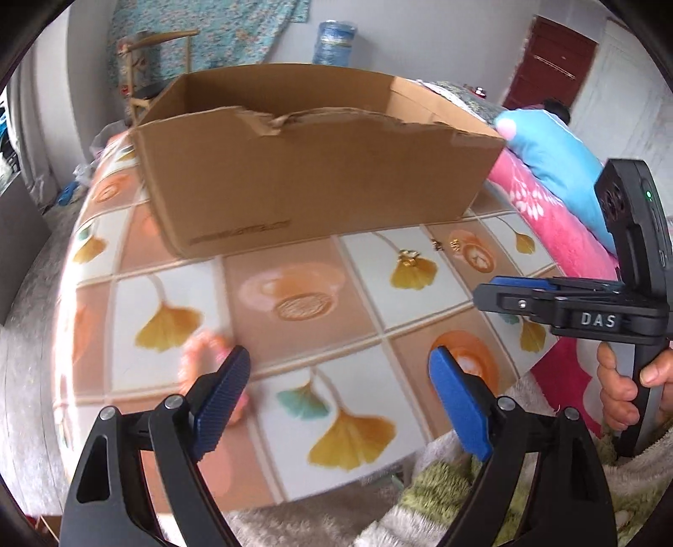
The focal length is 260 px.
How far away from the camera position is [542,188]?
1.158ft

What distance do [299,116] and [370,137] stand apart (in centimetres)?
4.9

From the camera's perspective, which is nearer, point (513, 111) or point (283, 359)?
point (283, 359)

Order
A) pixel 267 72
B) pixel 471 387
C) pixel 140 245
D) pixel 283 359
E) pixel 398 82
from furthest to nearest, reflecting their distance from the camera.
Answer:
pixel 398 82 → pixel 267 72 → pixel 140 245 → pixel 283 359 → pixel 471 387

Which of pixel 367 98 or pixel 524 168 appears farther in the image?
pixel 524 168

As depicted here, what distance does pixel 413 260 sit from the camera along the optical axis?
217 millimetres

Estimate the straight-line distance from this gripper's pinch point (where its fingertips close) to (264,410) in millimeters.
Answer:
55

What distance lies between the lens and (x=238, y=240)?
0.592ft

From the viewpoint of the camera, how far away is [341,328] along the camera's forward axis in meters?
0.17

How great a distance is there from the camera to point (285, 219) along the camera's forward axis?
181 mm

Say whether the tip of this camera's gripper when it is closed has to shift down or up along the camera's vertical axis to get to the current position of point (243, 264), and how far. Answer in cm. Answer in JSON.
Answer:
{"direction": "up", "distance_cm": 4.9}

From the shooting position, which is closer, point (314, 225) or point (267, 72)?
point (314, 225)

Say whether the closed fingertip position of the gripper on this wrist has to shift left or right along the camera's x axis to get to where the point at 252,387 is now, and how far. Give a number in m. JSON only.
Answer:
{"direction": "left", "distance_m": 0.049}

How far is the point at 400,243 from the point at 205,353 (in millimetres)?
180

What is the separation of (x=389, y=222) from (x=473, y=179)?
3.83 inches

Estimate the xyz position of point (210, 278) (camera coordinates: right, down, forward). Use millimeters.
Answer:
(-92, -4, 172)

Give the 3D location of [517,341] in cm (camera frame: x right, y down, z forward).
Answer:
(16.2, 5.1, 18.7)

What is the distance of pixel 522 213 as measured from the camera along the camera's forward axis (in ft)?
1.15

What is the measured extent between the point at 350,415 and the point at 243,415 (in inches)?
2.43

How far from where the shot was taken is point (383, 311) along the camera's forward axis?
0.599 ft

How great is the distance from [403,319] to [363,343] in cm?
3.7

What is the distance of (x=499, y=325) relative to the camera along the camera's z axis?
0.19 m

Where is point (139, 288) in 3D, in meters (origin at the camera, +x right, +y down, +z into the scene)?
(-0.150, 0.003, 0.155)

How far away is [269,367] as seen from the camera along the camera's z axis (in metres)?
0.15

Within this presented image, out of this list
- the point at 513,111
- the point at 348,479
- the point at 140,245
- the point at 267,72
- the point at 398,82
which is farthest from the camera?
the point at 513,111

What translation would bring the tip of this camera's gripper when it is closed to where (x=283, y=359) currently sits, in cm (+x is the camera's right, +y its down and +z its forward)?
(-3.2, 1.1, 2.0)

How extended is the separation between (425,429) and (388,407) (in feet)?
0.09
